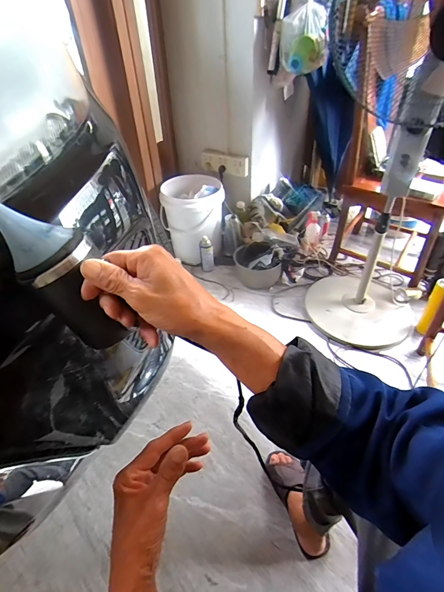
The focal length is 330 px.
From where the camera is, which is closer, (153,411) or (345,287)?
(153,411)

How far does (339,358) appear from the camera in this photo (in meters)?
1.207

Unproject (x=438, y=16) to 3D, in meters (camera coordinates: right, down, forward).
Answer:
(0.409, -0.527, 0.609)

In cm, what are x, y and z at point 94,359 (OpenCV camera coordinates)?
(-19.5, 9.8, 51.8)

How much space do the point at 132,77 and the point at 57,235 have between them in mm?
1205

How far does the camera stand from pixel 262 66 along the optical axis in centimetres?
129.8

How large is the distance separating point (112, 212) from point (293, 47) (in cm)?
107.1

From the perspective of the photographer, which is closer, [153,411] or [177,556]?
[177,556]

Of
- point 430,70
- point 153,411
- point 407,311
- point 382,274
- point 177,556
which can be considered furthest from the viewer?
point 382,274

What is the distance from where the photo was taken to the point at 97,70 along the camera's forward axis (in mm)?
1187

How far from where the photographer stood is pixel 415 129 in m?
0.832

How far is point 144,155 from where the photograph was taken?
4.750ft

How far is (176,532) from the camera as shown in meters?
0.834

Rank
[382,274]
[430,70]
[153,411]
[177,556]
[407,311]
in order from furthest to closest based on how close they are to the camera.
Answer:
[382,274], [407,311], [153,411], [177,556], [430,70]

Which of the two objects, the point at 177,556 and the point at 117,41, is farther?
the point at 117,41

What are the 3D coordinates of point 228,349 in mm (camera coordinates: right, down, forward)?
(7, 53, 325)

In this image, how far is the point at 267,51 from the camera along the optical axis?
1.255 m

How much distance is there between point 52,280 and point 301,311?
114.8 centimetres

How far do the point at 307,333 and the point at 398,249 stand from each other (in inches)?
29.14

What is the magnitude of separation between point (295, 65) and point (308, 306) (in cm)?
91.9

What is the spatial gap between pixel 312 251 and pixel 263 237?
11.25 inches

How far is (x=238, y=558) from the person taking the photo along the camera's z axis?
792mm

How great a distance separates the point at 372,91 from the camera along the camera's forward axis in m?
1.210
